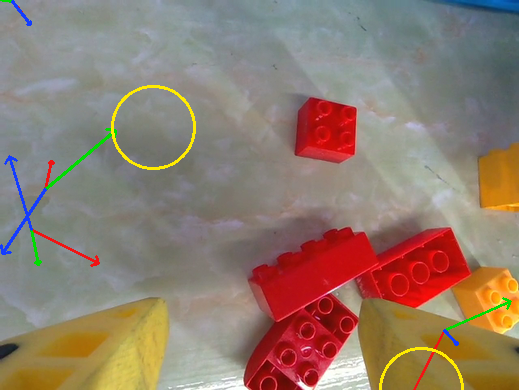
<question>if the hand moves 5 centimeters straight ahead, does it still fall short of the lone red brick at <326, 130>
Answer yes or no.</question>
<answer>yes</answer>
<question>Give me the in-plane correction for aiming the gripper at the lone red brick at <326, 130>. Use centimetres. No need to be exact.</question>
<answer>right 4 centimeters, up 1 centimeter</answer>
